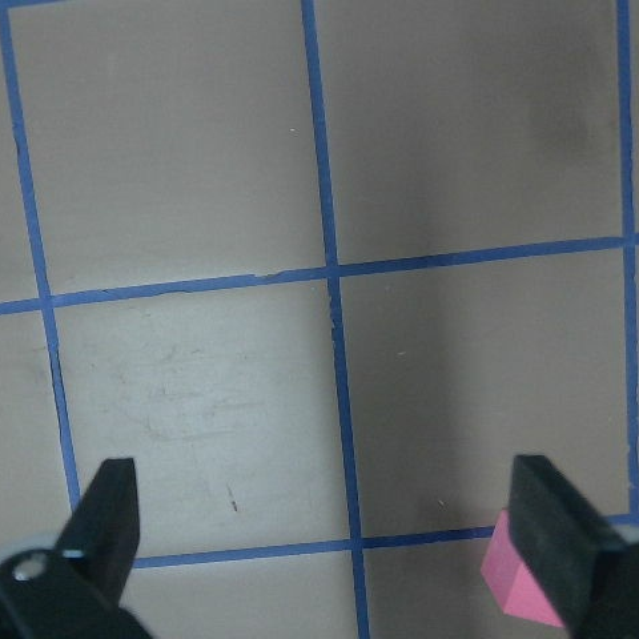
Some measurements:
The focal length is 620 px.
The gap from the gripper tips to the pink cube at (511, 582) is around 15.9 in.
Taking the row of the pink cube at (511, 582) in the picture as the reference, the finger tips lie above it.
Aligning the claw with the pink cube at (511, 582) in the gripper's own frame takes 6.4 in to the right and 9.1 in down.
